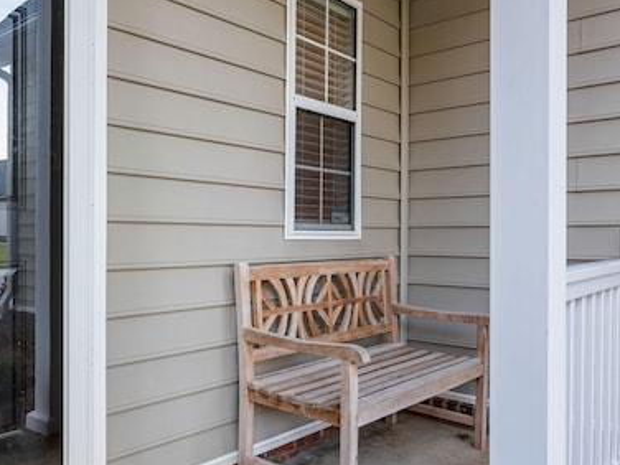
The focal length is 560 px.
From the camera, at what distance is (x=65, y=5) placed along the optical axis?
188cm

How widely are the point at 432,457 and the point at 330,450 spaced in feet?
1.67

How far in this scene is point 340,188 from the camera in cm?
328

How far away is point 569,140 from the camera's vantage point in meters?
3.05

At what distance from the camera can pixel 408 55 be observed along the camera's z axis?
3738mm

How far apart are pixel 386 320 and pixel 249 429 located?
1.18 meters

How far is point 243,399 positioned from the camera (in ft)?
7.95

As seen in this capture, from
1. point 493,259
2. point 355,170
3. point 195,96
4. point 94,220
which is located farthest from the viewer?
point 355,170

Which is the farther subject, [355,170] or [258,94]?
[355,170]

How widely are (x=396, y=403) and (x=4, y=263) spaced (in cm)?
160

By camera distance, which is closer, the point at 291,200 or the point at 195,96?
the point at 195,96

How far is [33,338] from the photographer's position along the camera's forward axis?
1809 mm

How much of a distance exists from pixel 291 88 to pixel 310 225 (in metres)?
0.72

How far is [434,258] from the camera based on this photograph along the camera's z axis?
12.0 ft

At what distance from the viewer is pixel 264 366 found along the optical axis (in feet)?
8.82

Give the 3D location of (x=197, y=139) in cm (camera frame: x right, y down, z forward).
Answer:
(-48, -39, 234)

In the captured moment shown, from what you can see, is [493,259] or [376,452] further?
[376,452]

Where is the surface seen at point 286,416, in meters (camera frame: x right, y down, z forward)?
(-0.13, 0.93, 2.82)

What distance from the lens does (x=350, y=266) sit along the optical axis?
3109 millimetres

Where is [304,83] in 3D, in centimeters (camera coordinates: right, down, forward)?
(-4, -78, 297)

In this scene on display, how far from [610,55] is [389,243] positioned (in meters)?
1.51

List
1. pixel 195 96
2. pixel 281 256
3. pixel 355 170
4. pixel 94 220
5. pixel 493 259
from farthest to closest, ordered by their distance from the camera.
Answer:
pixel 355 170 > pixel 281 256 > pixel 195 96 > pixel 94 220 > pixel 493 259

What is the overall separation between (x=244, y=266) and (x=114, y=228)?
2.19 feet
